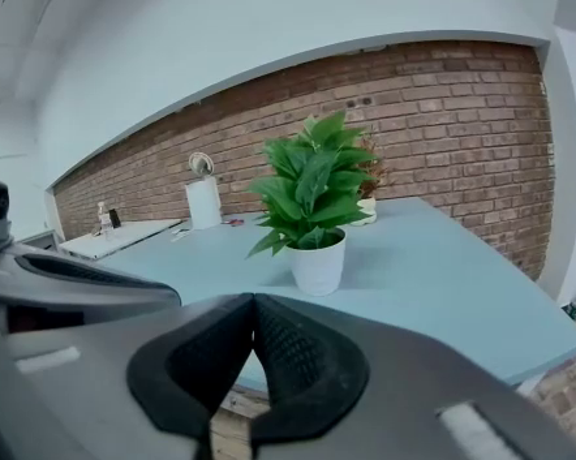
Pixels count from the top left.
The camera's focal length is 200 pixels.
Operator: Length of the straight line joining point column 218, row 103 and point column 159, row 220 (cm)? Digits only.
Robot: 89.8
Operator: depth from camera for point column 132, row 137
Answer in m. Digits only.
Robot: 1.069
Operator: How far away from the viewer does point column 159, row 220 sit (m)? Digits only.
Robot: 1.209
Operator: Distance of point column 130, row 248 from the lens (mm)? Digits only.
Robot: 693
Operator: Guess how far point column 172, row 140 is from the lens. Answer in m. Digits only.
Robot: 1.000
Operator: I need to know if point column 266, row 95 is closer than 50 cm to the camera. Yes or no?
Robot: no
